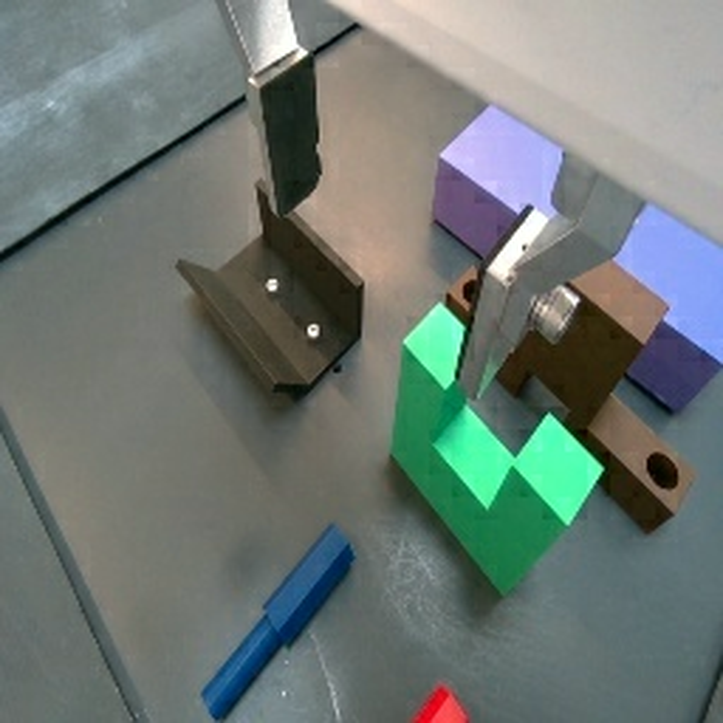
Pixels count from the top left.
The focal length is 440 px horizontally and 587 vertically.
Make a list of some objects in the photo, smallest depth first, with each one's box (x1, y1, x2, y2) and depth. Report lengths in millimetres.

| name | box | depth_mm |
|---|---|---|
| green block | [393, 305, 602, 593] | 220 |
| brown block | [446, 263, 667, 429] | 236 |
| blue plastic peg | [201, 525, 353, 720] | 254 |
| brown block | [582, 395, 695, 531] | 272 |
| purple block | [627, 322, 720, 412] | 303 |
| purple block | [432, 107, 562, 257] | 359 |
| black metal bracket | [178, 181, 364, 393] | 359 |

